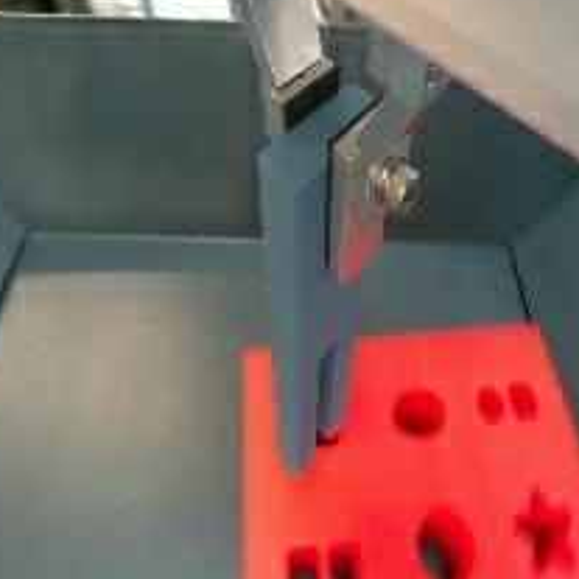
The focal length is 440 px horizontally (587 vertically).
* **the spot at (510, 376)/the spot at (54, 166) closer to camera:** spot at (510, 376)
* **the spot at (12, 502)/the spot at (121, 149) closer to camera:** spot at (12, 502)
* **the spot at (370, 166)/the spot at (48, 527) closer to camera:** spot at (370, 166)
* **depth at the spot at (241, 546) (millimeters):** 308
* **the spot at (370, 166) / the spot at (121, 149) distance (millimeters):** 340
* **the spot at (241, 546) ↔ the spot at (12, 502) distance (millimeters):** 173
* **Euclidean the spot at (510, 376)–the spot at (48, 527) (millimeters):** 347
